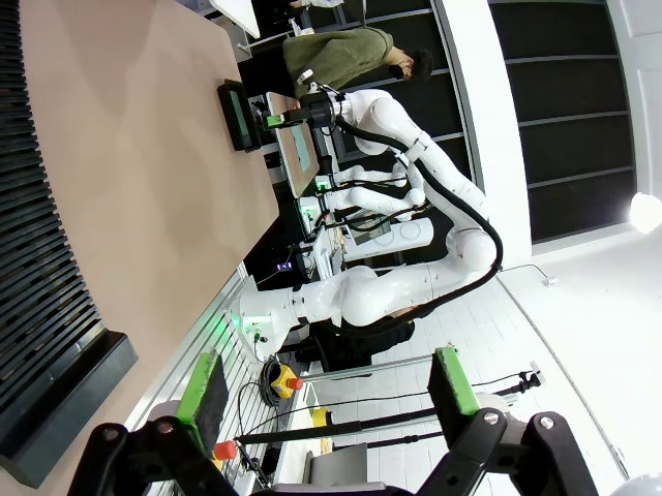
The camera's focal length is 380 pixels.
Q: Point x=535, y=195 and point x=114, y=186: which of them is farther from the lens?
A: Point x=535, y=195.
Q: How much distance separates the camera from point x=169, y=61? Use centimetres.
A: ~58 cm.
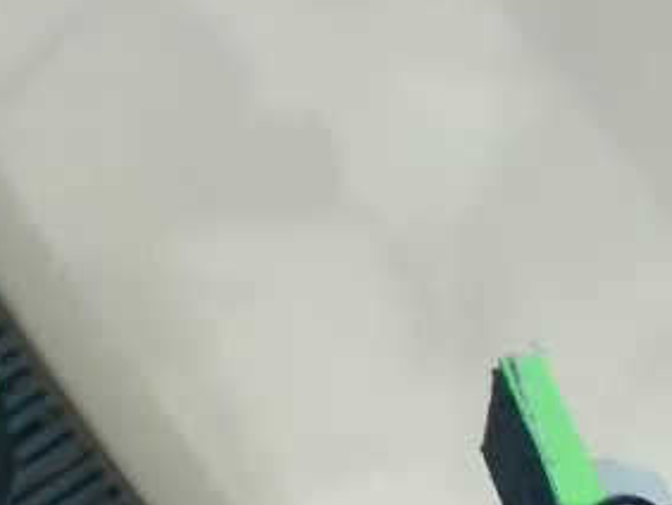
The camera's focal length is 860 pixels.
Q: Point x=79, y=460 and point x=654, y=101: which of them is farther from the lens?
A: Point x=654, y=101.
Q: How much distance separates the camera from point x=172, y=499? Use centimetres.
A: ~29 cm.
